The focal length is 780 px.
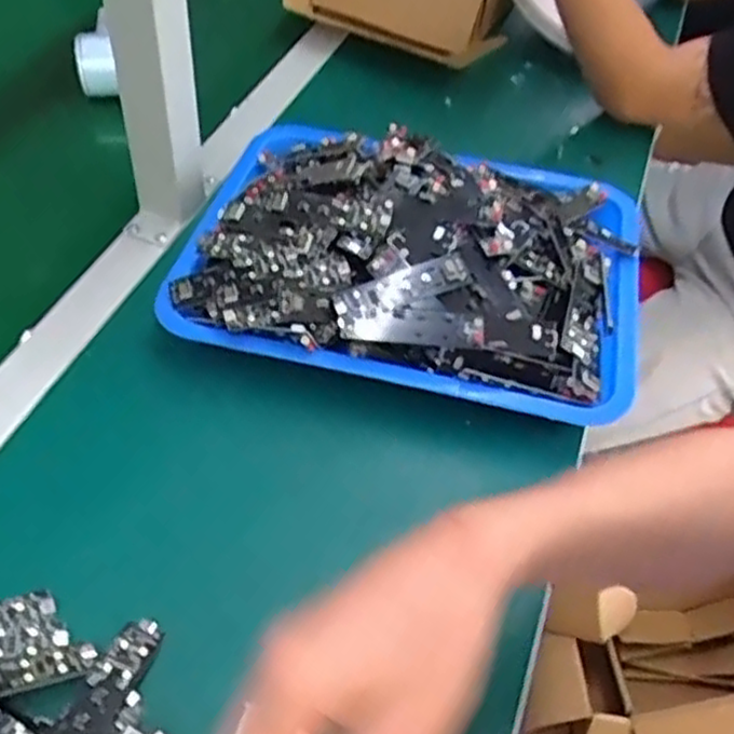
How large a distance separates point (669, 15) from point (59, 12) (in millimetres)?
767

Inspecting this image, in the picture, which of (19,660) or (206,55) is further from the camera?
(206,55)

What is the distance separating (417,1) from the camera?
0.829 meters

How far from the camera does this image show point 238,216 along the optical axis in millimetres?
562

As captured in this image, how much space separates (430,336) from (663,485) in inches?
7.02

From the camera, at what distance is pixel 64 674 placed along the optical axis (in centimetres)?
39.1

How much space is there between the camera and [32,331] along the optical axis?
0.565 m

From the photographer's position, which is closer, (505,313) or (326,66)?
(505,313)

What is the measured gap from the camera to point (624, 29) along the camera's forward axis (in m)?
0.763

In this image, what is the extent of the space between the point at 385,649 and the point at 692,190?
3.140 feet

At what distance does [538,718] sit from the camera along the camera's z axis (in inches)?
32.99

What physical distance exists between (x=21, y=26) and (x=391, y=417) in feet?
2.391

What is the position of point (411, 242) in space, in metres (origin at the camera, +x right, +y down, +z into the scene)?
(0.030, -0.085, 0.528)

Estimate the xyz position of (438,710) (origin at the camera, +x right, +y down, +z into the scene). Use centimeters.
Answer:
(2.6, 12.5, 28.2)

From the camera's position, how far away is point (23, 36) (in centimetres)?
92.2

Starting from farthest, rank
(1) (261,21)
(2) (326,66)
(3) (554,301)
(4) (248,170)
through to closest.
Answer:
1. (1) (261,21)
2. (2) (326,66)
3. (4) (248,170)
4. (3) (554,301)

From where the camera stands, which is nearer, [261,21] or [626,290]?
[626,290]

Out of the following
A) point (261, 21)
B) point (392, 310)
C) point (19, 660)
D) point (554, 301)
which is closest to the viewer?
point (19, 660)

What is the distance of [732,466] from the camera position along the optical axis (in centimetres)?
38.0

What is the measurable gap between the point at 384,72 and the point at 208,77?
0.425m

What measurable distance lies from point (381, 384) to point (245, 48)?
77.6 cm

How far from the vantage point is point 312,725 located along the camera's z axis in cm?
27.7

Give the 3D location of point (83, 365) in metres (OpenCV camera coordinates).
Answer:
(-0.199, -0.001, 0.545)
